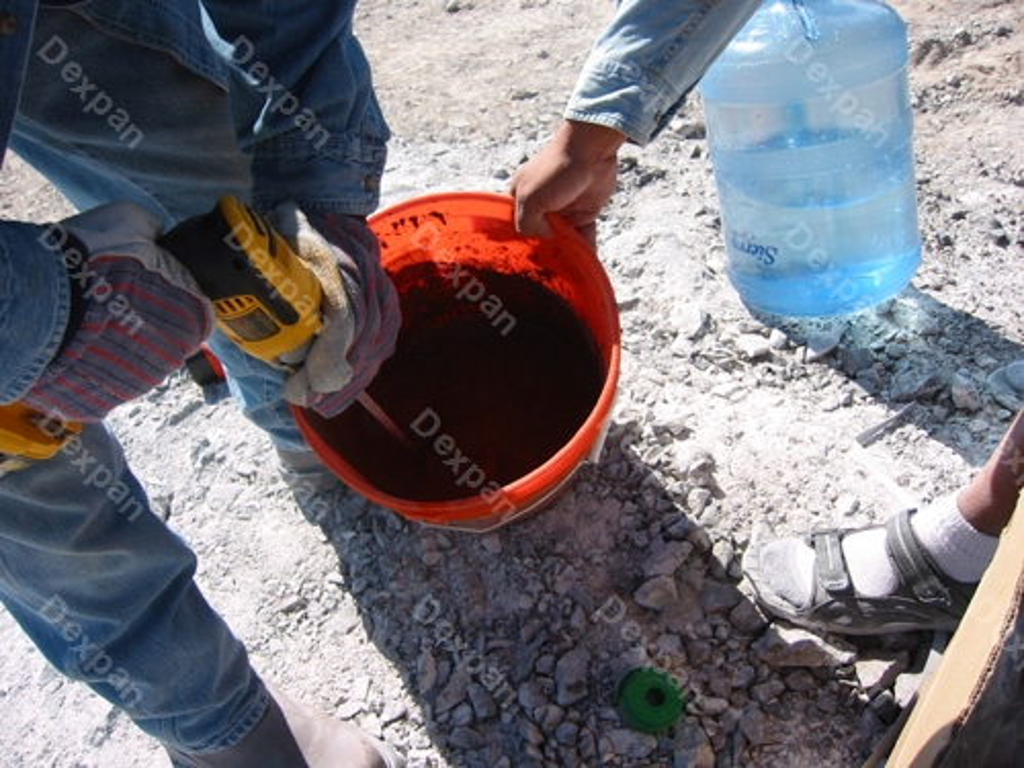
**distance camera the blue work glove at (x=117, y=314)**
The depth of the blue work glove at (x=117, y=314) is 85.7 cm.

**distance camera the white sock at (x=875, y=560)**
The depth of the white sock at (x=875, y=560) is 113.2 cm.

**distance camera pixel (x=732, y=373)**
The depth of pixel (x=732, y=373) is 135.5 cm.

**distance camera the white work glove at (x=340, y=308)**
The depth of the white work glove at (x=340, y=308) is 97.1 cm.

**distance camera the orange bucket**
The depth of the orange bucket is 135.1 cm.

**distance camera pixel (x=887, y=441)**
The depth of pixel (x=887, y=441) is 127.0 cm.

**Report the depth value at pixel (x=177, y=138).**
The range from the camera to pixel (x=177, y=138) is 106.8 cm.

